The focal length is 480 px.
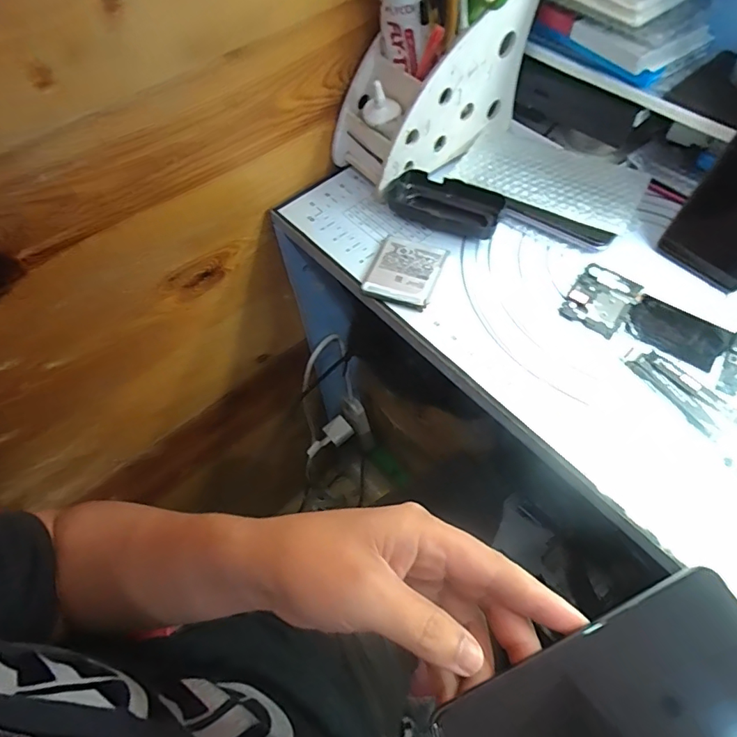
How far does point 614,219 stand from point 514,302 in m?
0.118

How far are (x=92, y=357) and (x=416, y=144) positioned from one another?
1.226 feet

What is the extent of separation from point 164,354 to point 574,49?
1.629 ft

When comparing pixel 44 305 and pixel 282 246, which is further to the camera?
pixel 282 246

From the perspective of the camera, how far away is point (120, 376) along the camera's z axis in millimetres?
503

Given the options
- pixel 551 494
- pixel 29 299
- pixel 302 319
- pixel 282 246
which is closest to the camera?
pixel 29 299

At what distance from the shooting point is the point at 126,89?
1.076 feet

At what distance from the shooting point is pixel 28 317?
0.397m

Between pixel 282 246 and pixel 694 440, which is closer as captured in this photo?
pixel 694 440

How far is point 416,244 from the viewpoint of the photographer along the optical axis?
454mm

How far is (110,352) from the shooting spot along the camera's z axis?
0.475 metres

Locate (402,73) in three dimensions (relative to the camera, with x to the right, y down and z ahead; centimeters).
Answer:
(3.1, -26.6, 43.2)

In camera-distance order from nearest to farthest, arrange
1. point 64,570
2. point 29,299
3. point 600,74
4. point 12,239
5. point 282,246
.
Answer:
point 64,570 → point 12,239 → point 29,299 → point 600,74 → point 282,246

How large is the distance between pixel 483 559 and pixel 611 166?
1.361 feet

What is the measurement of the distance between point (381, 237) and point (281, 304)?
0.188 metres

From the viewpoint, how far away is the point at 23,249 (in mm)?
359

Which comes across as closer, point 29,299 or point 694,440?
point 694,440

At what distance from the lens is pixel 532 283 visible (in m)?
0.427

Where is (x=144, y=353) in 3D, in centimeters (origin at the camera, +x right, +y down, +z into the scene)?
(-23.5, -1.6, 50.3)

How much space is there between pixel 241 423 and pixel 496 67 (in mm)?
551

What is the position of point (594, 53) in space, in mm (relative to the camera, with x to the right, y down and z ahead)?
(199, -277, 424)

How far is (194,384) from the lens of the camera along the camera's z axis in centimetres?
58.0

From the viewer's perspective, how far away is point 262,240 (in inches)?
20.10
